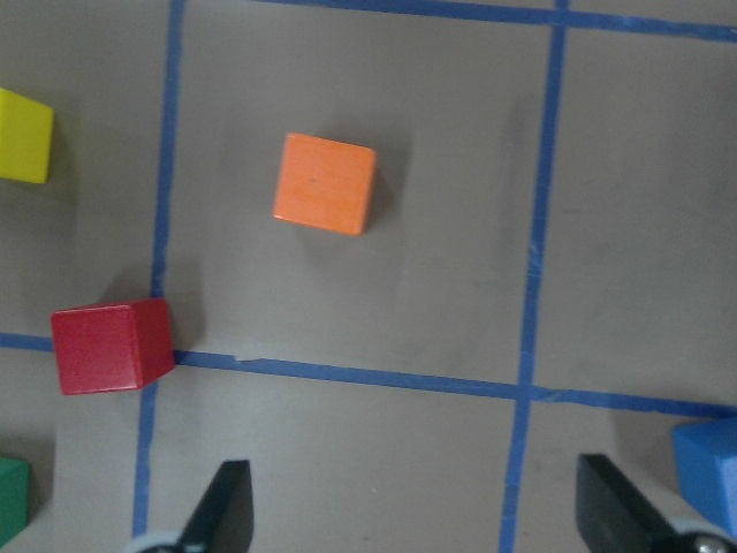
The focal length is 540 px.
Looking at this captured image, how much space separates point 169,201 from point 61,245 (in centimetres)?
7.8

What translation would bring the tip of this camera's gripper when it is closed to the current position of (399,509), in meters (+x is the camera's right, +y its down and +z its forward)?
(0.007, 0.097, 0.194)

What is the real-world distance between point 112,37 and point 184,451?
272 millimetres

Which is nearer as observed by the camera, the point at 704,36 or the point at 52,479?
the point at 704,36

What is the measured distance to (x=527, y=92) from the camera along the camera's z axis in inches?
13.27

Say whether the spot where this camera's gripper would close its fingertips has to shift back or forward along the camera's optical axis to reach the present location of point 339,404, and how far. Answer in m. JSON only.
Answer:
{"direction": "forward", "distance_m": 0.191}

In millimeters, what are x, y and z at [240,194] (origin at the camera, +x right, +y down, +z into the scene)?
(-84, -53, 345)

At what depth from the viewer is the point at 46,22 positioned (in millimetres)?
341

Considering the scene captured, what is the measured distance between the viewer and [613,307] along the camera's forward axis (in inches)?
13.52

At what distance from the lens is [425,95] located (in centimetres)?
33.9

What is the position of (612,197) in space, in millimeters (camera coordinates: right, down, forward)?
(153, -50, 340)

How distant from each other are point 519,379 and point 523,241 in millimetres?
90

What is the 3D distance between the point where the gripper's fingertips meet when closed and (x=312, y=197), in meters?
0.175

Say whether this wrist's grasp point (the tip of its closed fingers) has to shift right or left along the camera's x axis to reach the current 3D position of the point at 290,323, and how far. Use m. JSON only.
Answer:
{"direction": "left", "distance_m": 0.064}

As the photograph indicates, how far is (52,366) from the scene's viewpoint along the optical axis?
1.166 feet

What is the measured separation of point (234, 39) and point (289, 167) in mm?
108

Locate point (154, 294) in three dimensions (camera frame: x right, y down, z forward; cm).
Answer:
(-14.1, 1.2, 35.0)

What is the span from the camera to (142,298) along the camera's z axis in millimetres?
351

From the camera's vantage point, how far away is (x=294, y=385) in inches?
13.84

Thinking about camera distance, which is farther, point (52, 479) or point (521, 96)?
point (52, 479)

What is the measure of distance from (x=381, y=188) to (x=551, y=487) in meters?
0.225

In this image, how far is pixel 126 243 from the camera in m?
0.349

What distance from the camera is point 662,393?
34.6 cm

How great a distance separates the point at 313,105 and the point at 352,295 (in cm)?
12.4
